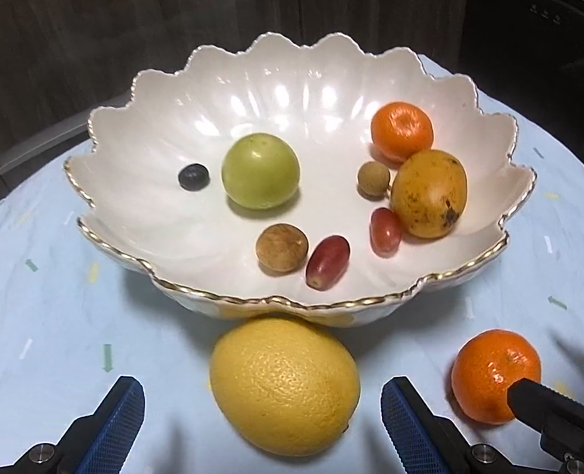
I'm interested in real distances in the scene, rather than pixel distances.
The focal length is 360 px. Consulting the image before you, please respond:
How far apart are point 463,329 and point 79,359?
0.700 ft

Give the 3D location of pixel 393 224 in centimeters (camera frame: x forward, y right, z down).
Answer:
(20.1, 5.8, -0.8)

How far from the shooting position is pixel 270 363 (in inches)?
4.63

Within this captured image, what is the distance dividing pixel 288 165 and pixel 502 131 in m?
0.144

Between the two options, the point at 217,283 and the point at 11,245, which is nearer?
the point at 217,283

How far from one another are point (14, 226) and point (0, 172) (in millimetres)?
357

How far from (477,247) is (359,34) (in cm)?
64.0

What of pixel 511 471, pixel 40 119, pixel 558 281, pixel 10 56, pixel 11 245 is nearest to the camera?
pixel 511 471

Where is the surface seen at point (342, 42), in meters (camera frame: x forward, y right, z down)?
(0.295, 0.048, -0.180)

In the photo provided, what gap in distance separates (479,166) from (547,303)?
99 millimetres

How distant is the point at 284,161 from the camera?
0.693ft

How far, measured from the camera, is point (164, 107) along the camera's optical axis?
0.263m

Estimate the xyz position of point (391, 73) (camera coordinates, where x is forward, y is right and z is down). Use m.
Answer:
(0.283, 0.088, -0.144)

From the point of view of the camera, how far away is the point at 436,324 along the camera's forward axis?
7.12 inches

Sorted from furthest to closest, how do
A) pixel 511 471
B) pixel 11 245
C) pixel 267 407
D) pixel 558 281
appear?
pixel 11 245 > pixel 558 281 > pixel 267 407 > pixel 511 471

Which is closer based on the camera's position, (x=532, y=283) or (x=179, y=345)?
(x=179, y=345)

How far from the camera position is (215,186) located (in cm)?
25.0

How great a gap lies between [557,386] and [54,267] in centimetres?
32.8

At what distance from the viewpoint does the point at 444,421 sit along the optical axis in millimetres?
84

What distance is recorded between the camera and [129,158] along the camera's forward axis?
228 millimetres

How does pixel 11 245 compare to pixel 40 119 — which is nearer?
pixel 11 245

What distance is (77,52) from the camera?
425 mm

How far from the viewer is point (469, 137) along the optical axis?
232mm
